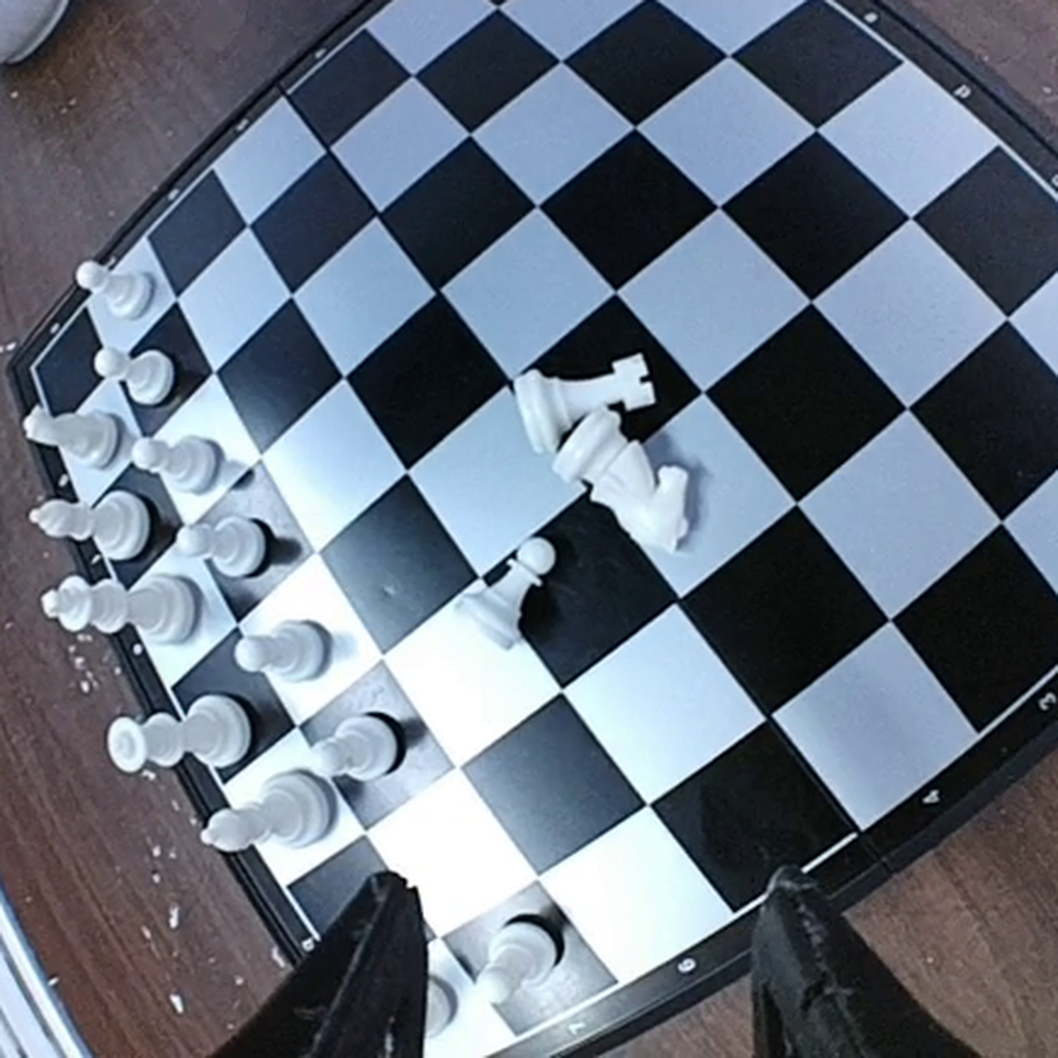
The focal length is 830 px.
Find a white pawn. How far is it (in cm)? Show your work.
Pixel: (492, 609)
Opposite edges: (479, 629), (553, 555)
Span in the image = √((553 − 479)² + (629 − 555)²) = 105 px
Actual span ≈ 2.3 cm
Distance = focal length × actual span / span in the image = 830 × 2.3 / 105 = 18.2 cm
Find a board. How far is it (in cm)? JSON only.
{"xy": [978, 439], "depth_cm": 16.1}
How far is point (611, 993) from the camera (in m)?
0.16
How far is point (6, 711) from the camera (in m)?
0.25
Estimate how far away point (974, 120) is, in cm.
17.0
